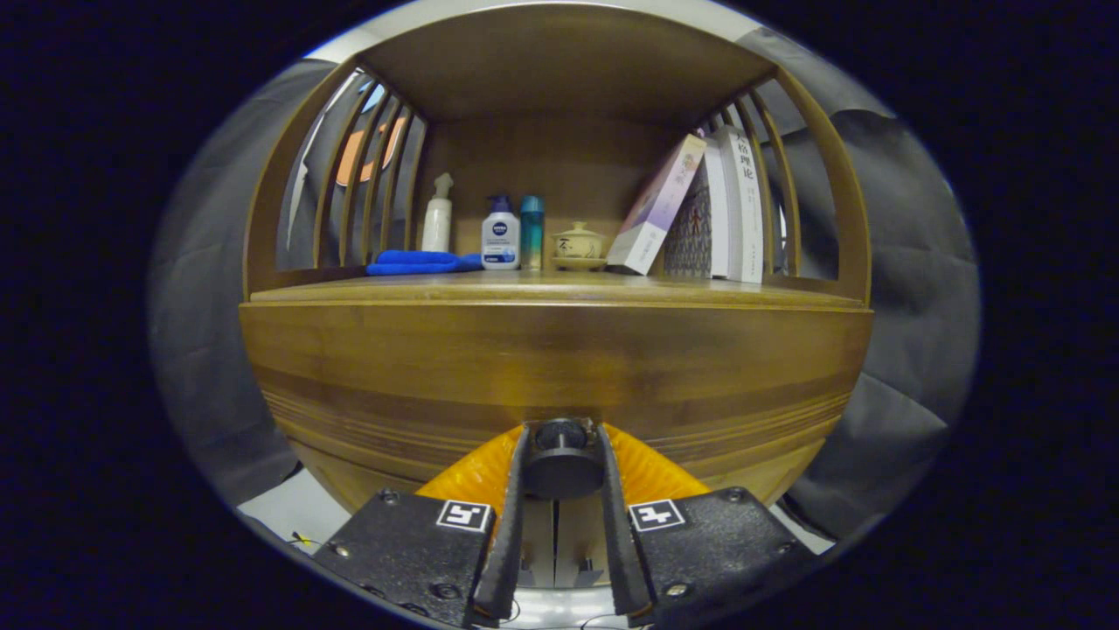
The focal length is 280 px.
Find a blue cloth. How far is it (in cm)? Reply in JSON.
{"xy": [398, 263], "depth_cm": 31.1}
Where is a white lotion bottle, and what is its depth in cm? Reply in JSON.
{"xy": [437, 220], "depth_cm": 39.2}
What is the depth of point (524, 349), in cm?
13.1
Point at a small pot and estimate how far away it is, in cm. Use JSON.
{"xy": [577, 241], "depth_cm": 38.1}
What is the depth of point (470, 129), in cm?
39.0
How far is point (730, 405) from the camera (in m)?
0.14
